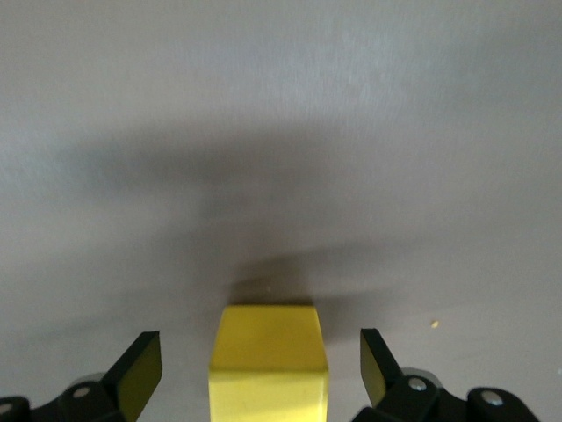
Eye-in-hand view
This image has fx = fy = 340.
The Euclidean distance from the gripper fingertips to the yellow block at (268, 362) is 23 mm.
